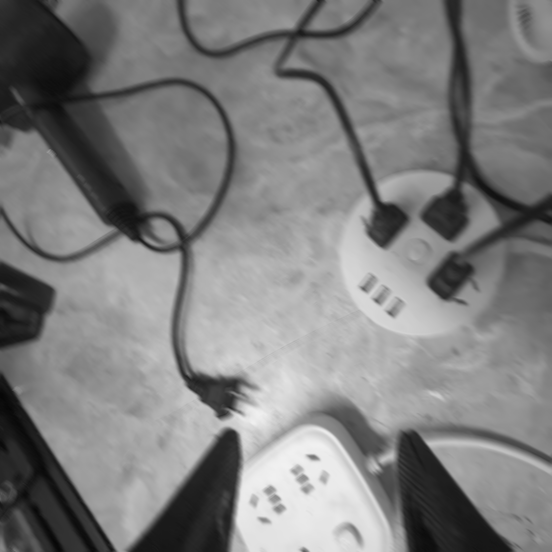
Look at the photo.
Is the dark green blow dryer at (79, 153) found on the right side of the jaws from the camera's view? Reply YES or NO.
NO
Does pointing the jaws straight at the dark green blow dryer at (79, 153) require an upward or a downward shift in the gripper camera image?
up
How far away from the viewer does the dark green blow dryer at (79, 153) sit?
0.297 m
